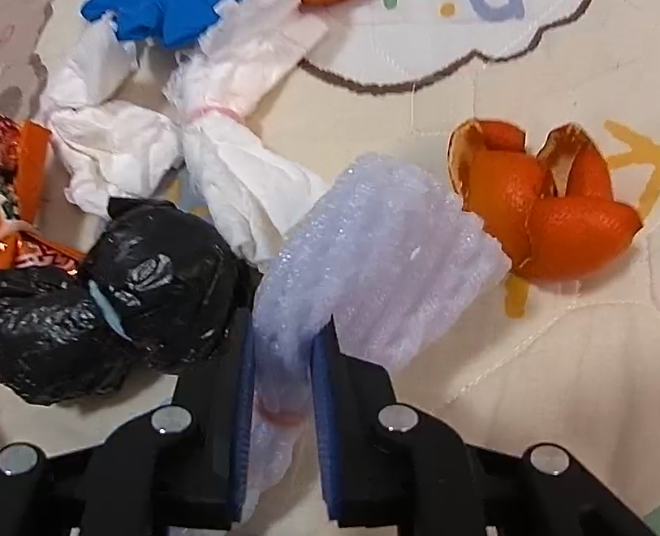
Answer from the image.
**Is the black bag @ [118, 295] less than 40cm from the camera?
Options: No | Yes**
Yes

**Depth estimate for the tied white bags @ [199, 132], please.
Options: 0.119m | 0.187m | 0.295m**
0.187m

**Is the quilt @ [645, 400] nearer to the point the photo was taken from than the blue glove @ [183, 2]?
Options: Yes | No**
Yes

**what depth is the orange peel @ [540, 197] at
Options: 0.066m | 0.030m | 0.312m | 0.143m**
0.143m

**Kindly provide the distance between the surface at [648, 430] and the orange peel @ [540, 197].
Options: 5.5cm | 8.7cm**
8.7cm

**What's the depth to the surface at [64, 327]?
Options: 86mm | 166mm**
166mm

